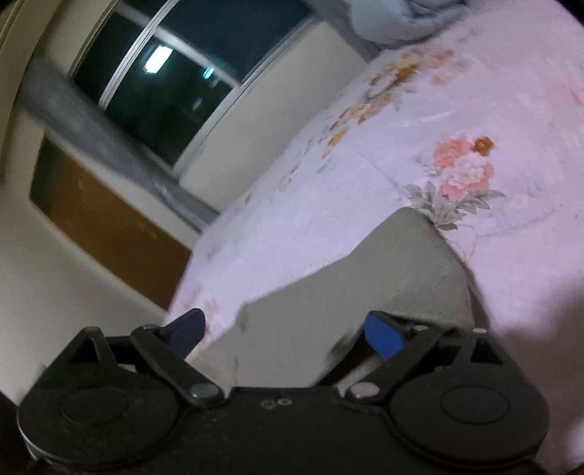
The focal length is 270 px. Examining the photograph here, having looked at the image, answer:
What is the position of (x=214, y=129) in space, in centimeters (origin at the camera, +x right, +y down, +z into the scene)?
(-50.4, -85.1, 173.1)

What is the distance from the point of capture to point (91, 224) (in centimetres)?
205.1

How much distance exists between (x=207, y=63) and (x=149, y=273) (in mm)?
1882

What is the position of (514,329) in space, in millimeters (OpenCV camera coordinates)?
(149, 51, 126)

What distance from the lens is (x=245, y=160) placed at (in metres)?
1.830

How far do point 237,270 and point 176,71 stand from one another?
5.667 ft

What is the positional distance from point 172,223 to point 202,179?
17.93 inches

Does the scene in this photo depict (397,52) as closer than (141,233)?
Yes

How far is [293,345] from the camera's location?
299mm

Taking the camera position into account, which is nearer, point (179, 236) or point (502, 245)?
point (502, 245)

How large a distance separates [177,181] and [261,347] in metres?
1.899

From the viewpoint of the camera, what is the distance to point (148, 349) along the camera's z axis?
0.237 feet

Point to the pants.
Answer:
(365, 285)

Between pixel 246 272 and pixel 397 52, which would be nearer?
pixel 246 272

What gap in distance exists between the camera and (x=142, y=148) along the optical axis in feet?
5.927

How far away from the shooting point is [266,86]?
157.2cm

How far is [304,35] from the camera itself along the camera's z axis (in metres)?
1.384

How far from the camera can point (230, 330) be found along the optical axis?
451 millimetres

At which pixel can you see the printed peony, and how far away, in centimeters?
(464, 172), 24.2 centimeters
